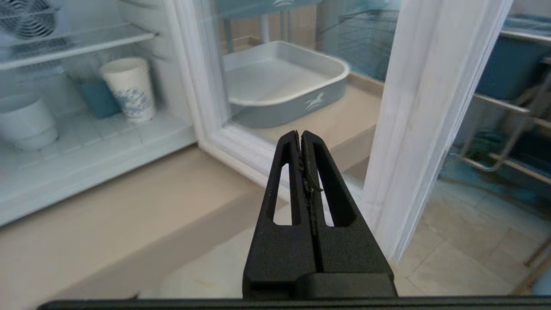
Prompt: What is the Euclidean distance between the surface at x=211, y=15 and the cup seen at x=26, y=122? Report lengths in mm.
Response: Approximately 342 millimetres

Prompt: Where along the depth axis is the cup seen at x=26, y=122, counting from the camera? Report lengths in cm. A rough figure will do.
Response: Approximately 43 centimetres

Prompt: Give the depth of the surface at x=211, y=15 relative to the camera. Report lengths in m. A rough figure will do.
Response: Approximately 0.36 metres

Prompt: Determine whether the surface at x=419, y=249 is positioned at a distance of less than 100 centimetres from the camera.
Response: No

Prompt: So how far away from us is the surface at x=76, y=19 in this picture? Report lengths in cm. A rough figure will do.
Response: Approximately 50 centimetres

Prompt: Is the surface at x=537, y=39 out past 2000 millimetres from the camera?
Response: No

